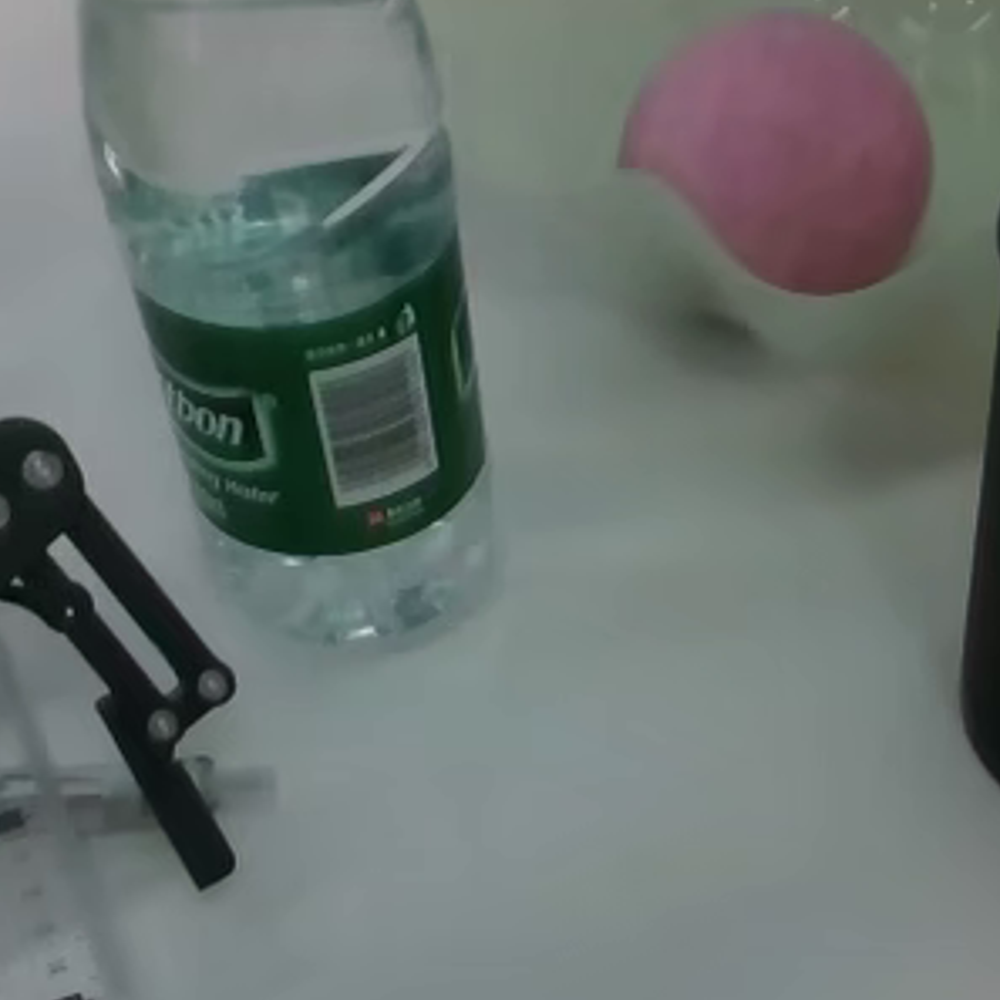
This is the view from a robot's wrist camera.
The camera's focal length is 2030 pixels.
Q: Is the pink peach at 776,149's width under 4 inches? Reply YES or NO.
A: YES
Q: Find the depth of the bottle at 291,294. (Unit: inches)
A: 13.4 inches
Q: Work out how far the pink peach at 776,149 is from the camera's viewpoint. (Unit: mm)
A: 419 millimetres
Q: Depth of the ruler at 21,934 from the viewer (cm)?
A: 35.9 centimetres
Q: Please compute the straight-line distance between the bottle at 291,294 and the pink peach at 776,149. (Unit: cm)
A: 12.8 centimetres
